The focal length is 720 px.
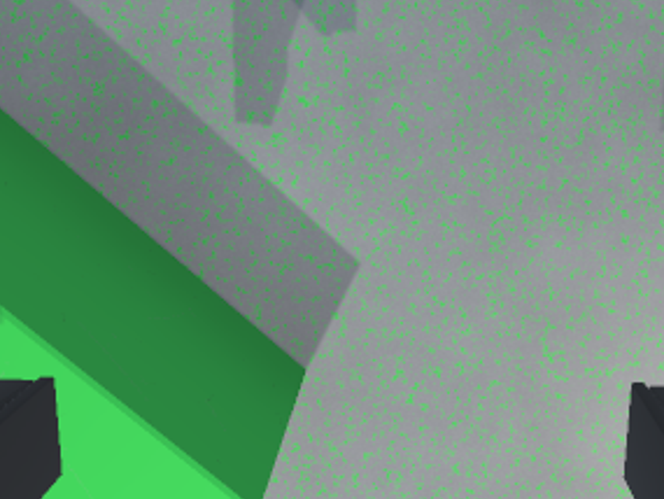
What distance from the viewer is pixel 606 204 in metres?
0.178

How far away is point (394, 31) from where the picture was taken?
0.173 metres

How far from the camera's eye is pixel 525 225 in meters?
0.182

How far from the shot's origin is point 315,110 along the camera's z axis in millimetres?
181

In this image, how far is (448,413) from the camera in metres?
0.198
